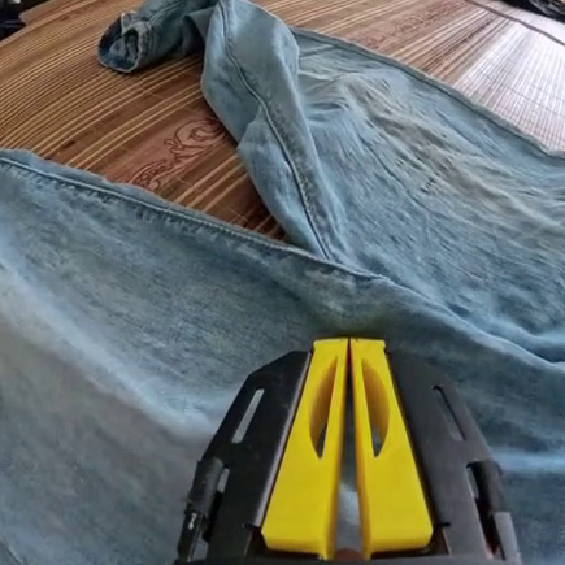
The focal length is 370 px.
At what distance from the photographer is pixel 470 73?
0.475 metres

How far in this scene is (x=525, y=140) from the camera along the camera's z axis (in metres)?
0.369

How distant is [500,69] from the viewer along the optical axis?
0.501 meters

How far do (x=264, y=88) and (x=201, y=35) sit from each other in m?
0.195

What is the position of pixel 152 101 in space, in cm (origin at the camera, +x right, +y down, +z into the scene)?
(-15.6, -20.6, 39.1)

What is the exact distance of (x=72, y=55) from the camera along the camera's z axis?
0.496 meters

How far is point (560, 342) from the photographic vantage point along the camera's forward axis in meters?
0.201

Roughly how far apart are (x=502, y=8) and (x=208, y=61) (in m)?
1.030

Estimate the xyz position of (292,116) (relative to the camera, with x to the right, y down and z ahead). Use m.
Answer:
(0.005, -0.143, 0.302)

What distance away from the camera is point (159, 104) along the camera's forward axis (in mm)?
387

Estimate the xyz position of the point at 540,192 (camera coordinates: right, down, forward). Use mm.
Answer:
(262, -98, 311)

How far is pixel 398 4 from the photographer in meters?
0.671

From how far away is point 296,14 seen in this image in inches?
22.92

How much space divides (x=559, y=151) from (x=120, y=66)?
0.590 metres

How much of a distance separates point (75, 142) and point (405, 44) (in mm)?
513

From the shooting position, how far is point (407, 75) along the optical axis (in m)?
0.439
